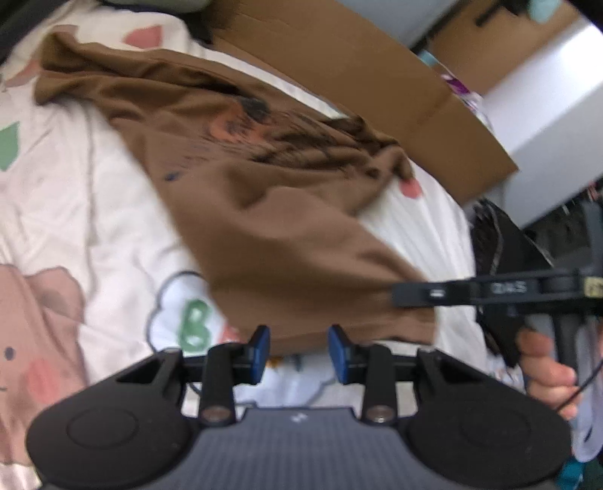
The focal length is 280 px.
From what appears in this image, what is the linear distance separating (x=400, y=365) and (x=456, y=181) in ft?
2.088

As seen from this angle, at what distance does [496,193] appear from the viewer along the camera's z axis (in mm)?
556

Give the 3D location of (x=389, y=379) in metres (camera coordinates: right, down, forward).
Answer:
(0.026, 0.035, 0.074)

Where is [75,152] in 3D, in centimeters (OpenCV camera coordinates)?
(-23.5, -11.3, 20.8)

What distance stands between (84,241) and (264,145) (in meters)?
0.220

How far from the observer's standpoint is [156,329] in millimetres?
197

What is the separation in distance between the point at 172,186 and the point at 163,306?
0.325 feet

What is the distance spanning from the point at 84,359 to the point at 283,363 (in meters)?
0.164

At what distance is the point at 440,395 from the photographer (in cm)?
6.1

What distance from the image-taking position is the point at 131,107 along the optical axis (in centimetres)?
23.5

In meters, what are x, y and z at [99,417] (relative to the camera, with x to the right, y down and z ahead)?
(-0.048, 0.037, 0.047)

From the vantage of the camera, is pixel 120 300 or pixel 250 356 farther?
pixel 120 300

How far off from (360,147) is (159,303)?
1.244ft

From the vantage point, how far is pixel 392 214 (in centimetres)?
43.3

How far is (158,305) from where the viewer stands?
206 mm

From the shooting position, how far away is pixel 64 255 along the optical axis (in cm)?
17.6

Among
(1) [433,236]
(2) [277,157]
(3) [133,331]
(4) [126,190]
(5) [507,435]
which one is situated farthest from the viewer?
(1) [433,236]

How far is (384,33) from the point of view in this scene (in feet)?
1.329

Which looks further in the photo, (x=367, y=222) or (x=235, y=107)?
(x=367, y=222)

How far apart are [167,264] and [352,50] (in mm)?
543

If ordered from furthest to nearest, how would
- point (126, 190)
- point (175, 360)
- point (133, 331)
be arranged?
point (126, 190), point (133, 331), point (175, 360)

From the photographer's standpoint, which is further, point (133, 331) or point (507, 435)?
point (133, 331)

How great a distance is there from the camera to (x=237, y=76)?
0.995ft
